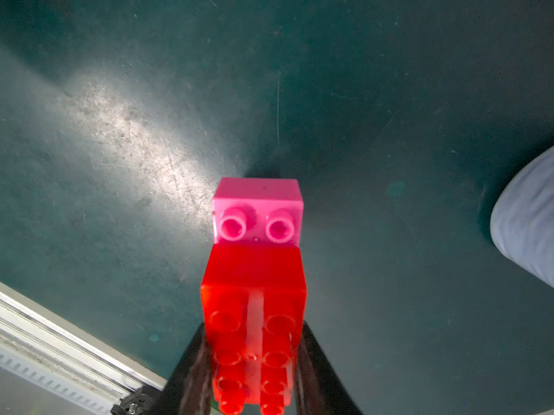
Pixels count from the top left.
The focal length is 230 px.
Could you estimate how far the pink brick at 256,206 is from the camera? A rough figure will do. ~8cm
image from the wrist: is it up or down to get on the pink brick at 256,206 up
